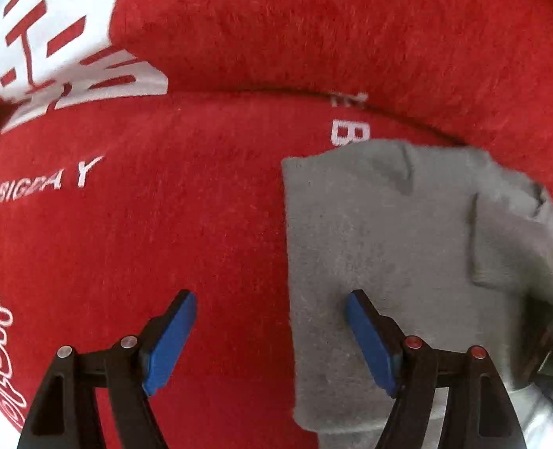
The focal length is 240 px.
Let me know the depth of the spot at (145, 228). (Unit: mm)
181mm.
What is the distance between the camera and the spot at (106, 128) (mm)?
212mm.
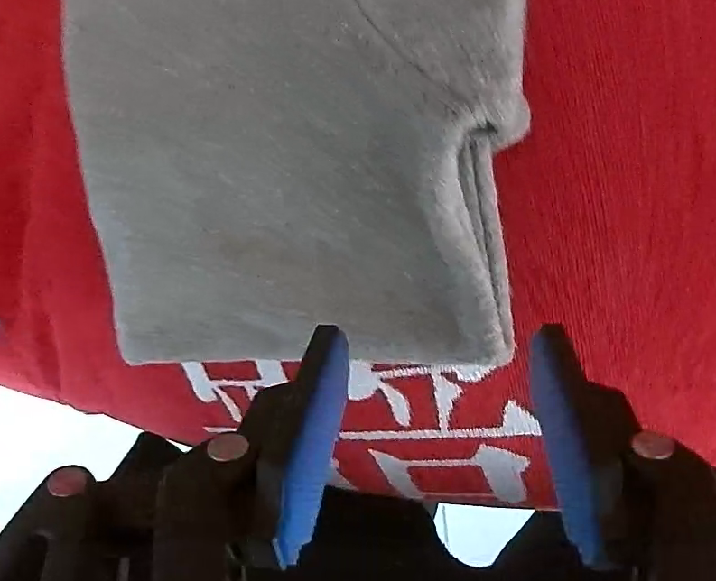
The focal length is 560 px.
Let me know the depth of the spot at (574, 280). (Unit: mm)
212mm.
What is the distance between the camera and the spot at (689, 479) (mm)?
68mm.
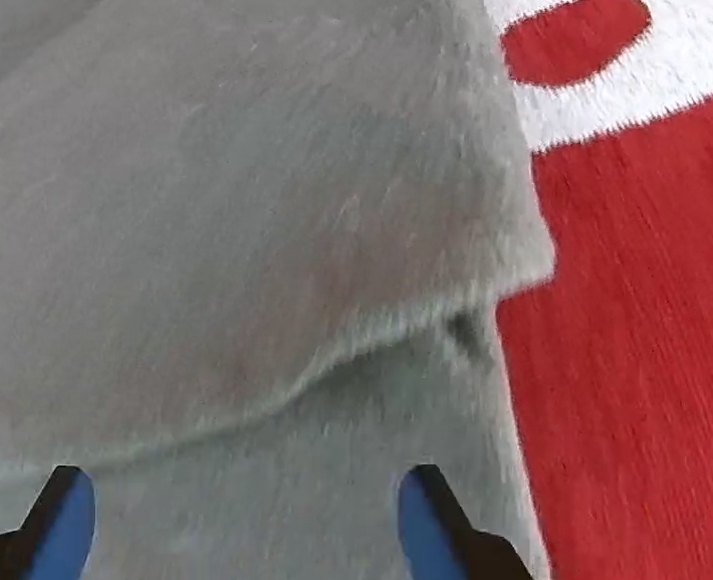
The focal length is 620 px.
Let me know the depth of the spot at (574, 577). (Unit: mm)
127mm.
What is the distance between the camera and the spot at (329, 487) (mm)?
145mm.
